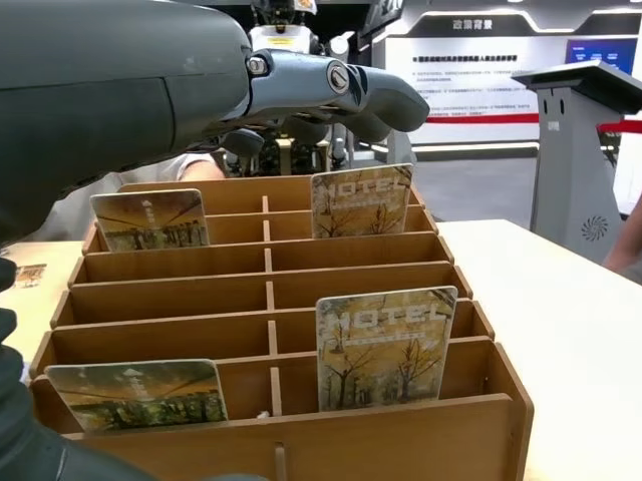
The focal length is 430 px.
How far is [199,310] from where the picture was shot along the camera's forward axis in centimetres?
18.7

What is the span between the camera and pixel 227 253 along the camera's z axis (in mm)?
200

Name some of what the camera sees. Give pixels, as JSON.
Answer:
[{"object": "hotel-printed key card", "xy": [386, 347]}]

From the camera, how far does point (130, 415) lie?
0.431ft

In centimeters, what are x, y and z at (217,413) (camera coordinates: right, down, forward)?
(-3.3, 5.5, 13.6)

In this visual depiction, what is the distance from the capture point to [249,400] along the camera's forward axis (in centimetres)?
15.7

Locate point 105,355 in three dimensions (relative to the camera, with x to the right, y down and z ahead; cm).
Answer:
(-8.3, 4.4, 16.4)

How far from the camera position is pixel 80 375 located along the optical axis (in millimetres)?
116

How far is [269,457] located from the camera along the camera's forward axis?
0.462 ft

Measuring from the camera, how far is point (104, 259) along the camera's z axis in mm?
195

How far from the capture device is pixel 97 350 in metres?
0.163
